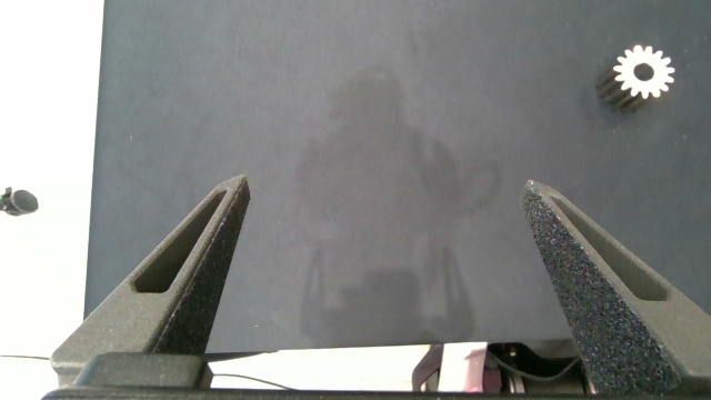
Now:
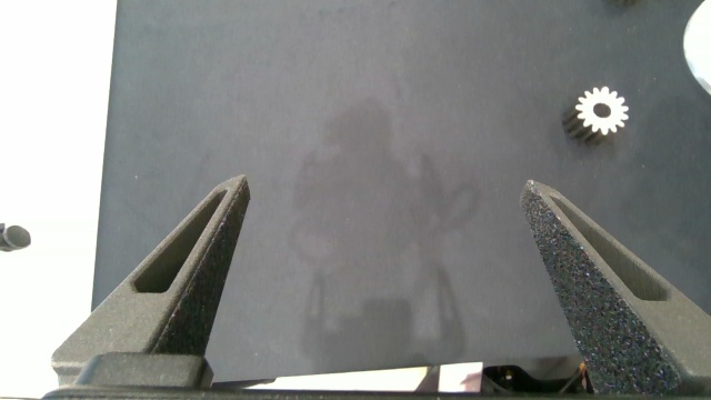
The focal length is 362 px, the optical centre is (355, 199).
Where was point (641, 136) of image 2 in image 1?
[686, 102]
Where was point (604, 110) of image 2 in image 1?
[647, 72]
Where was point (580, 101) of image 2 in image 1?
[619, 61]
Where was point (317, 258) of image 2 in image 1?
[322, 227]
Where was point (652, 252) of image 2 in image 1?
[688, 231]
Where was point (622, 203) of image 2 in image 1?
[657, 177]
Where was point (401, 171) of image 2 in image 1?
[415, 137]
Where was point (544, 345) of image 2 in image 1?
[562, 326]
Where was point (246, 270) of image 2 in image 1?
[246, 238]
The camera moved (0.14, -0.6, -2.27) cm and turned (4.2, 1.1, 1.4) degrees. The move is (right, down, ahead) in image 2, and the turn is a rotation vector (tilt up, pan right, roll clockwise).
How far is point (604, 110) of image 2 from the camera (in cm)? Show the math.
Same point in image 1: (647, 72)
Lens distortion: small
Without the rotation = (647, 72) rotated by (-4.2, -1.1, -1.4) degrees = (626, 96)
Disparity in x = 626 − 604 = 22 px
Pixels from centre = 626 − 355 = 271 px
Depth = (focal length × move right − pixels from centre × move ahead) ÷ disparity = (362 × 0.14 − 271 × (-2.27)) ÷ 22 = (50.68 − (-615.17)) ÷ 22 = 665.85 ÷ 22 = 30.3 cm
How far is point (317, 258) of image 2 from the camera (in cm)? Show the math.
Same point in image 1: (322, 227)
Lens distortion: small
Without the rotation = (322, 227) rotated by (-4.2, -1.1, -1.4) degrees = (316, 255)
Disparity in y = 255 − 258 = -3 px, too small to triangulate
Depth ≈ 31.7 cm
